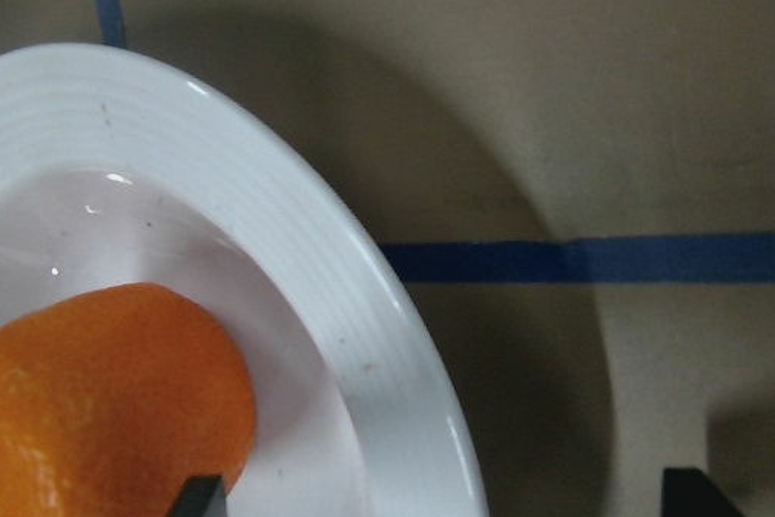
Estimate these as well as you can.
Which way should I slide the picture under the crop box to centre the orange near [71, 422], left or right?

Right.

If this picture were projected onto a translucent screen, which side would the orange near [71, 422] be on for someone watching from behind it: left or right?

Right.

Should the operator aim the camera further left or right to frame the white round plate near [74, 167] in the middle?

Left.

